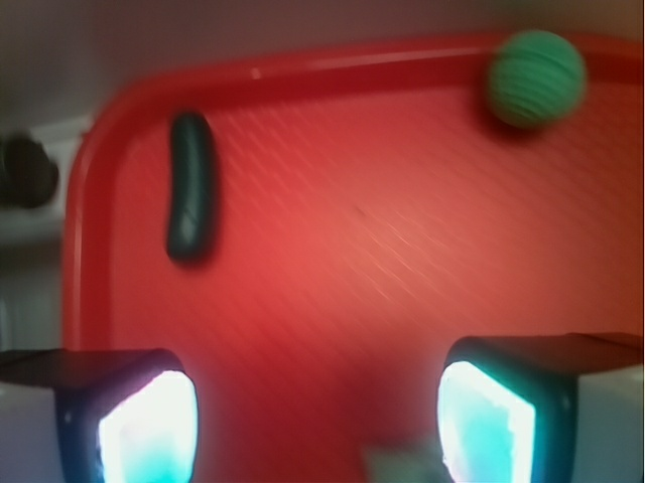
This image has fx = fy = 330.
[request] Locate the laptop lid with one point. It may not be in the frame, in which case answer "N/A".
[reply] N/A
[request] Find the depth of the surface at 576,319. Measure in inches. Answer in a sentence.
[reply] From the lens, the surface at 576,319 is about 5.6 inches away.
